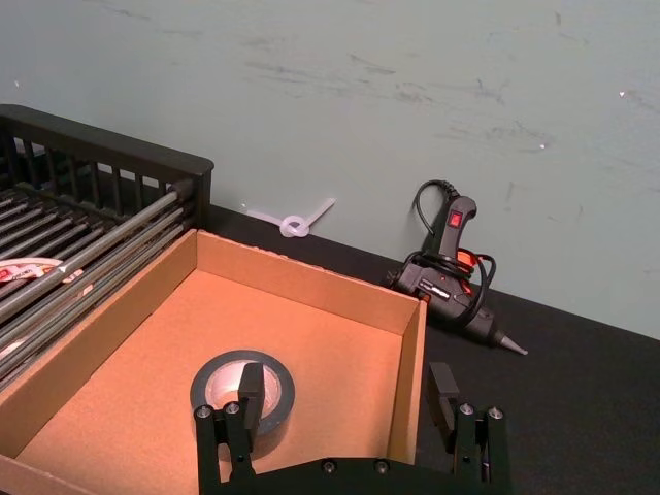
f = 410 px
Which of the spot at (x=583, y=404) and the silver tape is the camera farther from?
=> The spot at (x=583, y=404)
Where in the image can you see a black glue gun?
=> (x=454, y=274)
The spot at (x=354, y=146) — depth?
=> 37.6 centimetres
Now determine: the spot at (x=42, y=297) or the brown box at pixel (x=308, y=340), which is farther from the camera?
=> The brown box at pixel (x=308, y=340)
